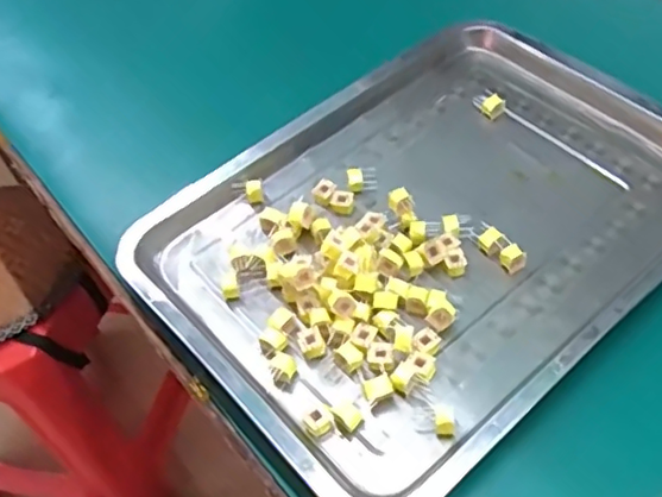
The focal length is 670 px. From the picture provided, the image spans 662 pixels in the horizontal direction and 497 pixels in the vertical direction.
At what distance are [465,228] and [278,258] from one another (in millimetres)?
134

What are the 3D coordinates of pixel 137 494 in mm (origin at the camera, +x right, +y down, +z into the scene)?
(-309, 394, 1091)

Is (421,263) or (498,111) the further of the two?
(498,111)

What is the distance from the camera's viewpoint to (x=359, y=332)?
426mm

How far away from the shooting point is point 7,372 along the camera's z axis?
2.771 ft

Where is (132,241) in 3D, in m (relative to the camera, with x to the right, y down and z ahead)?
(-0.139, -0.004, 0.486)

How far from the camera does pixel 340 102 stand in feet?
1.841

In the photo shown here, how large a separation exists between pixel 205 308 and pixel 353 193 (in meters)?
0.140

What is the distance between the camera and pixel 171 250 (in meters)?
0.500

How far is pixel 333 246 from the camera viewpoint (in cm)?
44.5

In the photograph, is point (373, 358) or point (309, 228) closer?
point (373, 358)

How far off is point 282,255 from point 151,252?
9.5cm

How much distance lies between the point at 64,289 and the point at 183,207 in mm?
426

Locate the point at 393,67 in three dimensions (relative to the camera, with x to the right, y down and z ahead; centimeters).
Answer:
(5.5, -15.6, 58.4)

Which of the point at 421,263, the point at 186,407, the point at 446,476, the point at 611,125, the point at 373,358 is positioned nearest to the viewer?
the point at 446,476

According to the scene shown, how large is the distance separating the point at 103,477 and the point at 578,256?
0.881 m

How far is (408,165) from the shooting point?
53.9 centimetres

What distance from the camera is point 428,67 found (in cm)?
58.6

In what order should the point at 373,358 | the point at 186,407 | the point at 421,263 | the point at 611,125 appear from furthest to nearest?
the point at 186,407 → the point at 611,125 → the point at 421,263 → the point at 373,358

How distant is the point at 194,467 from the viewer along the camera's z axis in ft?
3.466

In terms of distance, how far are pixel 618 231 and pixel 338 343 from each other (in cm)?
21.6

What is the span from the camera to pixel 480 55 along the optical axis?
0.593 m
